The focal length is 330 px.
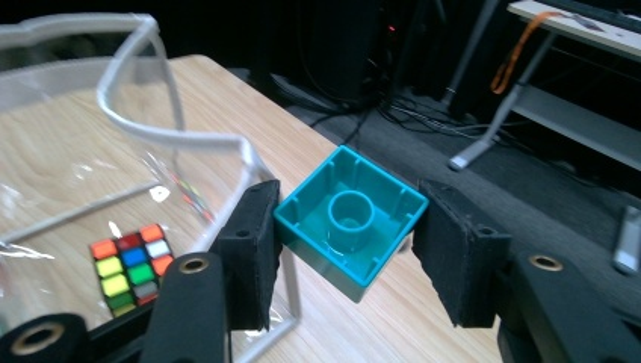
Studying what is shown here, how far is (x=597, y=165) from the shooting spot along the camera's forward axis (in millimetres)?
1761

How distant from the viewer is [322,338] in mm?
306

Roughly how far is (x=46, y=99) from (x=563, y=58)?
1.946m

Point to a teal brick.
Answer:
(348, 220)

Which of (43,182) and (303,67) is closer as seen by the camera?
(43,182)

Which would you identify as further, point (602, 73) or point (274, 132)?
point (602, 73)

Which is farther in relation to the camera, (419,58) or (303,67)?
(419,58)

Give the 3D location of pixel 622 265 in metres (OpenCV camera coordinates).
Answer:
(1.202, 0.334, 1.303)

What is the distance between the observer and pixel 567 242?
1.392 metres

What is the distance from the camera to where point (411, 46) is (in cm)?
147.0

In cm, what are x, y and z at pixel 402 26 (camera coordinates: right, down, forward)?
(46.6, -87.3, 184.7)

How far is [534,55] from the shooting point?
4.992 ft

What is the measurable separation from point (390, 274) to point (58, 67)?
365mm

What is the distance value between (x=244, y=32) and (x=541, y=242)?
167.9 centimetres

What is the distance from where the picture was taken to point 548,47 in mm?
1440

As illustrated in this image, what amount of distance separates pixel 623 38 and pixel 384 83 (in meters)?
1.033

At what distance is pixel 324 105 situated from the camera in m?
1.854

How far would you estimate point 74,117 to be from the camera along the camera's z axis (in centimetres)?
47.4
